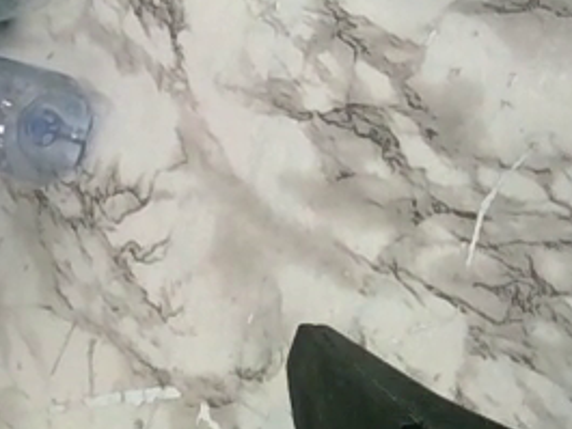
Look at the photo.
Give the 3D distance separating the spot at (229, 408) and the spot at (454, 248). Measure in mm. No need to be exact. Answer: 111mm
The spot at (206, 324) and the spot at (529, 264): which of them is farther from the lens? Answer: The spot at (206, 324)
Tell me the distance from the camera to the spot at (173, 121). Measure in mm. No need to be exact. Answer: 419mm
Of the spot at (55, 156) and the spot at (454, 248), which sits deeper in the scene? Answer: The spot at (55, 156)
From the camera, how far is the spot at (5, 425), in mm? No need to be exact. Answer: 460mm
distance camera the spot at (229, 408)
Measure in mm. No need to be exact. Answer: 372mm
